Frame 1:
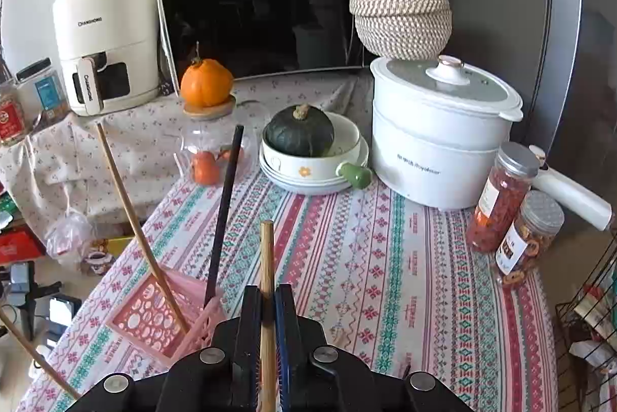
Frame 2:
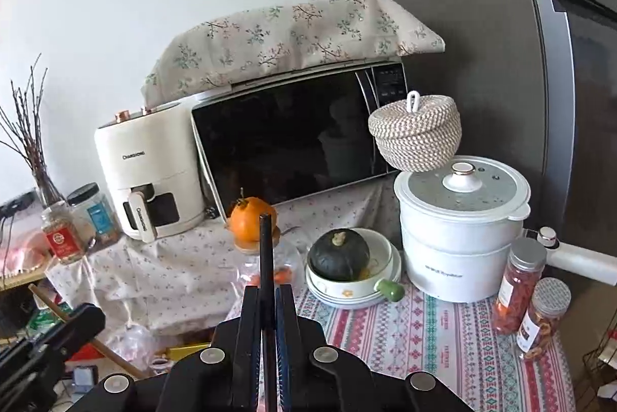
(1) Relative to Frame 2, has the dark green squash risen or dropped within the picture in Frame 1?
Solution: risen
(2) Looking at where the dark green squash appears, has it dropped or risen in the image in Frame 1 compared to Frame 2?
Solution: risen
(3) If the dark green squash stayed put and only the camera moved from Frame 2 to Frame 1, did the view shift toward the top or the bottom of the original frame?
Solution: the bottom
